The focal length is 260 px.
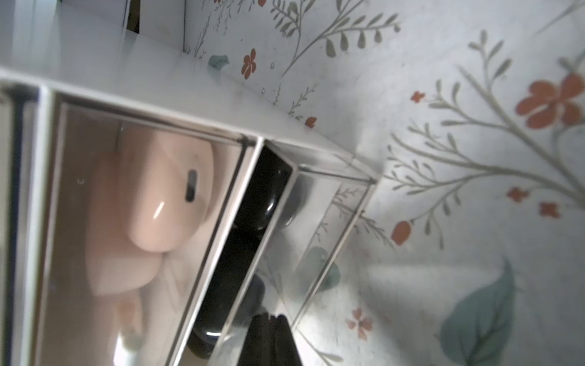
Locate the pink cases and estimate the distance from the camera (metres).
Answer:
[157, 194], 0.068 metres

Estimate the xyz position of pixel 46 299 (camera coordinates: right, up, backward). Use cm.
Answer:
(-6.0, -2.6, -5.8)

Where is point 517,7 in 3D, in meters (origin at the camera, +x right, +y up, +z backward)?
(0.063, 0.046, -0.078)

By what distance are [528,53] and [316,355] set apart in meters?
0.125

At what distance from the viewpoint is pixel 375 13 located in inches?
4.24

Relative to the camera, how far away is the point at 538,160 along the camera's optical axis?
0.073 meters

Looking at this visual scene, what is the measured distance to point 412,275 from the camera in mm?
92

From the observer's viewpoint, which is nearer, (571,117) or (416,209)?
(571,117)

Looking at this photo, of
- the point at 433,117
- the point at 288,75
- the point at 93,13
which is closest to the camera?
the point at 433,117

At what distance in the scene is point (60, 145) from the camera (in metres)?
0.045

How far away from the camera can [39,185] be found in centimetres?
4.5

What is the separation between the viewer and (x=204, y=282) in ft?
0.289

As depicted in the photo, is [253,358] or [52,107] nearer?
[52,107]

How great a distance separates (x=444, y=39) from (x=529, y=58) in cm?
2.4

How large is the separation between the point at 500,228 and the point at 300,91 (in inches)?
3.75

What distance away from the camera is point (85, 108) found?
1.77 inches

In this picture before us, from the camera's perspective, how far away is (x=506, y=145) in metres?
0.078

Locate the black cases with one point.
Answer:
(265, 202)
